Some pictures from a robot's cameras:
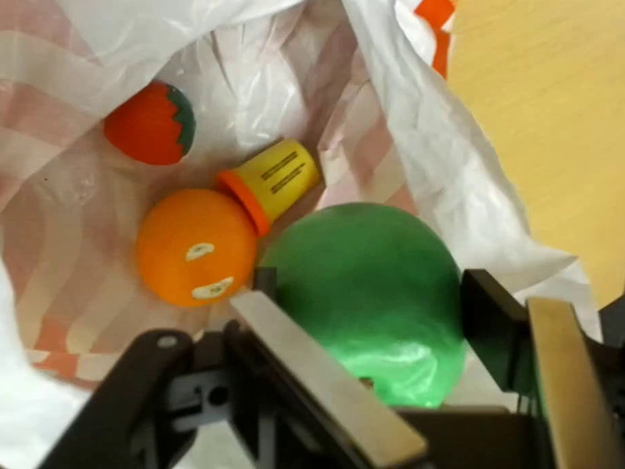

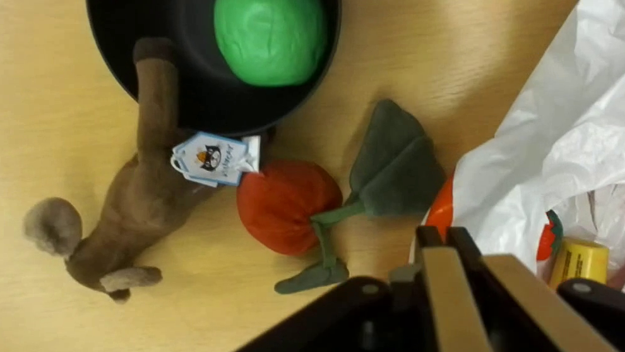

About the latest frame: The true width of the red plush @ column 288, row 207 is 6 cm.
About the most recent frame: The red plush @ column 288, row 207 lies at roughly 35 cm from the camera.
